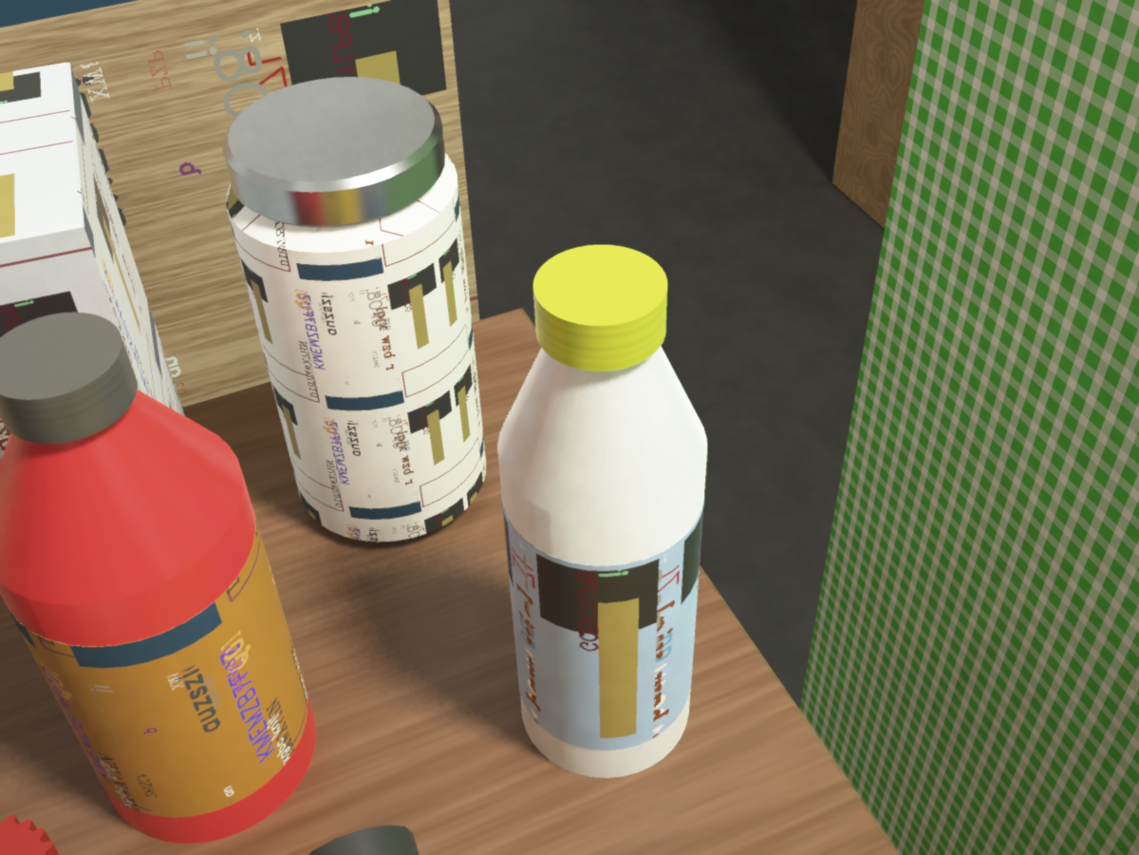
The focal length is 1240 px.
Is point 813,399 or the jar at pixel 361,301 the nearer one?
[A] the jar at pixel 361,301
[B] point 813,399
-> [A] the jar at pixel 361,301
Taking depth into account, what's the distance between the bottle at pixel 603,518 and point 266,267?
[A] 25.0 cm
[B] 13.6 cm
[C] 7.4 cm
[D] 4.0 cm
-> [B] 13.6 cm
In this picture, how far from the camera is point 503,247?
[A] 253.5 cm
[B] 125.6 cm
[C] 178.4 cm
[D] 88.4 cm
-> [C] 178.4 cm
Please tell me whether the bottle at pixel 603,518 or point 270,516 is farther from the camera.
[A] point 270,516
[B] the bottle at pixel 603,518
-> [A] point 270,516
How far off is point 266,267 from whoever took this picture?
[A] 19.5 cm
[B] 10.5 cm
[C] 36.0 cm
[D] 66.5 cm
-> [C] 36.0 cm
